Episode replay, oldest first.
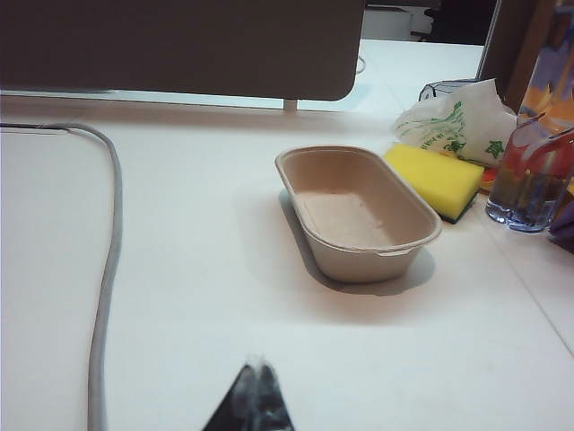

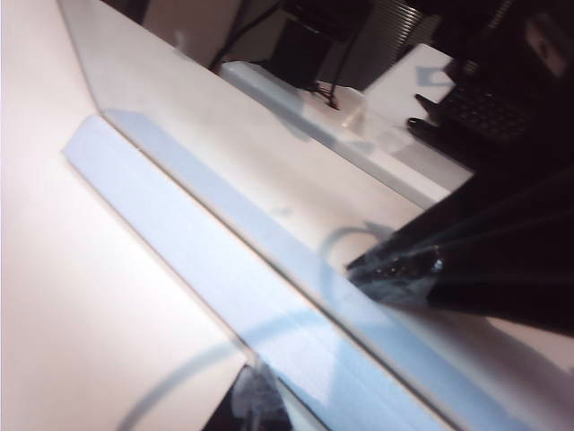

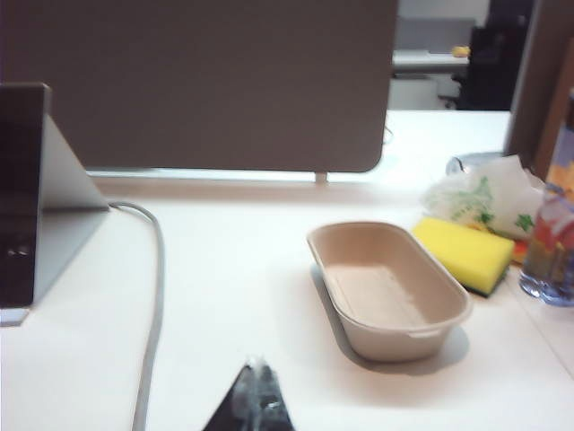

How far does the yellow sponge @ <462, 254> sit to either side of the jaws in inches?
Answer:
right by 6.9
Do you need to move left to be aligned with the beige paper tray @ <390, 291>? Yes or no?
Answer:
No
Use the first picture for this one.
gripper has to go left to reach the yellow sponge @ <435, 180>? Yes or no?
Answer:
No
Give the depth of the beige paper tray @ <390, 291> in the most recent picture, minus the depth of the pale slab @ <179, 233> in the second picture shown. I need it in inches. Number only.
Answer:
11.6
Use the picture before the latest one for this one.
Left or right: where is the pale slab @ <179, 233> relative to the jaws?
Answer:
left
